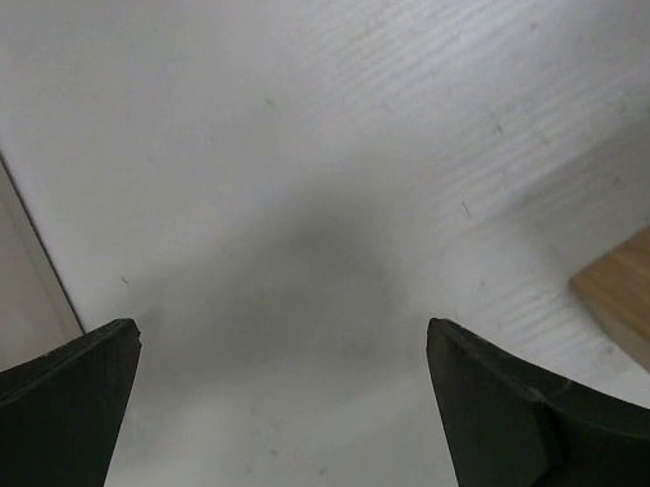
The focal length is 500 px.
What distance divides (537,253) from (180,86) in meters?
0.126

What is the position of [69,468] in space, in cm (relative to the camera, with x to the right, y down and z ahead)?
(-5.6, 4.9, 10.3)

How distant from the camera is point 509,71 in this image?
0.153 meters

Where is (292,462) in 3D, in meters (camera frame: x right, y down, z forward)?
(-0.012, 0.084, 0.187)

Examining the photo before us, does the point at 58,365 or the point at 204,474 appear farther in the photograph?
the point at 204,474

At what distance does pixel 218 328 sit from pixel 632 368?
0.462 feet

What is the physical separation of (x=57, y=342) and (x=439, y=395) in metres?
0.142

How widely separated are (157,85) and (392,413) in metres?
0.138

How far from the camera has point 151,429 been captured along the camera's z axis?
0.622 feet

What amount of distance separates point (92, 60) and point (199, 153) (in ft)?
0.149

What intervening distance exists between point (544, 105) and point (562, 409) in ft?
0.340

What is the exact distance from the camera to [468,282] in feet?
0.547

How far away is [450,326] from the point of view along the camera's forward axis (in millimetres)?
135

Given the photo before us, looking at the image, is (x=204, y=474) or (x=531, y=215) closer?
(x=531, y=215)

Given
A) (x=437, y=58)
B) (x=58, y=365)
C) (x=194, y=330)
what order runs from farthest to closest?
1. (x=194, y=330)
2. (x=437, y=58)
3. (x=58, y=365)

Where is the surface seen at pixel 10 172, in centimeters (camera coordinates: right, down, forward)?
(-11.2, -2.5, 17.3)

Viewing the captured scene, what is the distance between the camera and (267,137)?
163 millimetres

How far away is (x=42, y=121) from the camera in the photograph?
0.551ft

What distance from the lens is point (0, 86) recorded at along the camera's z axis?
0.167 meters

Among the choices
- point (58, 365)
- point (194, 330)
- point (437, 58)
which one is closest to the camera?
point (58, 365)

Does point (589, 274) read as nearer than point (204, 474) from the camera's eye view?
Yes

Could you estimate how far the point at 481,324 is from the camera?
0.169m

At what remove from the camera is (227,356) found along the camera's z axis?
18.0 cm
